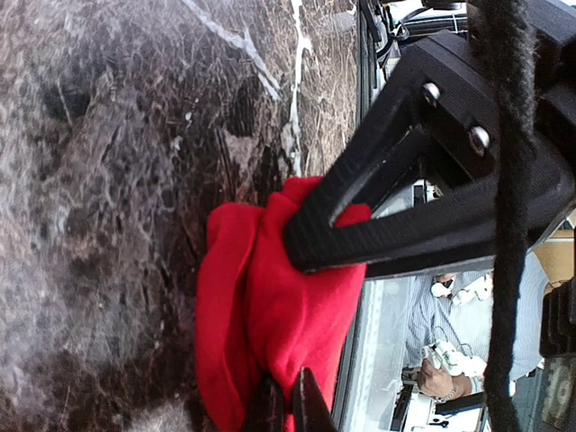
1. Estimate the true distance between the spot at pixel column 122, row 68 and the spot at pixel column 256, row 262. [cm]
6.1 cm
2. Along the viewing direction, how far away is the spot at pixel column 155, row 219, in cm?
6.7 cm
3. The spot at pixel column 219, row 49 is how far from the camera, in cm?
8.6 cm
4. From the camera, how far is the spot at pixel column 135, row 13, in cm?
5.7 cm
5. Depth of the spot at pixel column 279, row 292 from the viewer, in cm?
8.4 cm
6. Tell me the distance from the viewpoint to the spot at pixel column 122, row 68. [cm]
5.7 cm
